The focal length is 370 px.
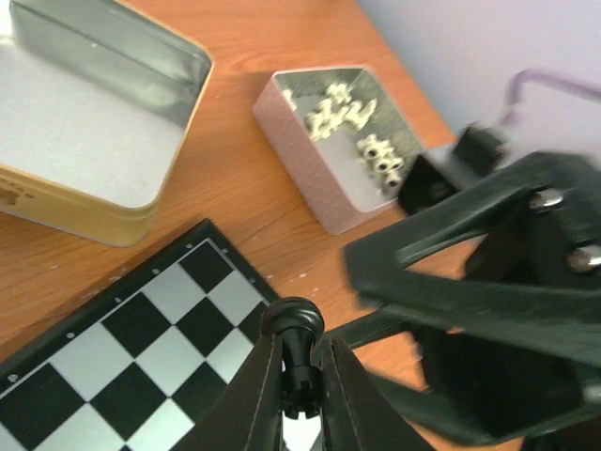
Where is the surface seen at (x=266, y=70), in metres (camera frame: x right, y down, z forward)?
(-0.038, -0.188, 0.442)

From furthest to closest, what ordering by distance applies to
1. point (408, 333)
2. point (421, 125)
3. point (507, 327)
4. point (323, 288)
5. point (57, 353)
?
1. point (421, 125)
2. point (323, 288)
3. point (57, 353)
4. point (408, 333)
5. point (507, 327)

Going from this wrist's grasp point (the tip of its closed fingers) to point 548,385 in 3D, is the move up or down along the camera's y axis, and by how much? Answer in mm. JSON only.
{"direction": "down", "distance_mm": 18}

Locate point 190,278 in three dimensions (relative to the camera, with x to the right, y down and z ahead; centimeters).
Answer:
(-7.8, 3.8, 26.5)

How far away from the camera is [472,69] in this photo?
62.9 cm

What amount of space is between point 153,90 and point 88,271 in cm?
18.2

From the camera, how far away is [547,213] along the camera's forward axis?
109 mm

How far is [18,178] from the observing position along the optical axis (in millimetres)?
206

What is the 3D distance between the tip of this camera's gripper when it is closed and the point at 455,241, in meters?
0.06

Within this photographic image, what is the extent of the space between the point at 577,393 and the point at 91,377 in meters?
0.23

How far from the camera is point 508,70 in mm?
593

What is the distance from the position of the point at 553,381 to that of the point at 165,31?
34.9 cm

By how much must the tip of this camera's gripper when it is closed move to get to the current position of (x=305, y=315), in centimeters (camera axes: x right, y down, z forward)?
(0.1, -1.2, 0.1)

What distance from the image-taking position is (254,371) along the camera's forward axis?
0.07m

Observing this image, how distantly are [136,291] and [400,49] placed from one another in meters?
0.68

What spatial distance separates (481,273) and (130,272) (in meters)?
0.21

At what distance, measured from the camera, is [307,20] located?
54.5cm

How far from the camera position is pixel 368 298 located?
96mm

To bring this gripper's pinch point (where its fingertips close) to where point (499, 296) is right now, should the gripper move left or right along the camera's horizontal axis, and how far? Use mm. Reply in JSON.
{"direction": "right", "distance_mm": 49}

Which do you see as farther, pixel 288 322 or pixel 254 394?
pixel 288 322

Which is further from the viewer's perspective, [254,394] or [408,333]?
[408,333]

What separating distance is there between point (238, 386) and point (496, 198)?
0.09m

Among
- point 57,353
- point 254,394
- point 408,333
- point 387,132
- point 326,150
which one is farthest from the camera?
point 387,132

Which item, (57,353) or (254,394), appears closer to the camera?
(254,394)

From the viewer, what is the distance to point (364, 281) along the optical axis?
0.10 m

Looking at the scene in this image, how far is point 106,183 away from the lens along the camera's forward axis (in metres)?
0.28

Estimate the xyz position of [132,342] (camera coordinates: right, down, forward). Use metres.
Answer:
(-0.103, 0.073, 0.228)
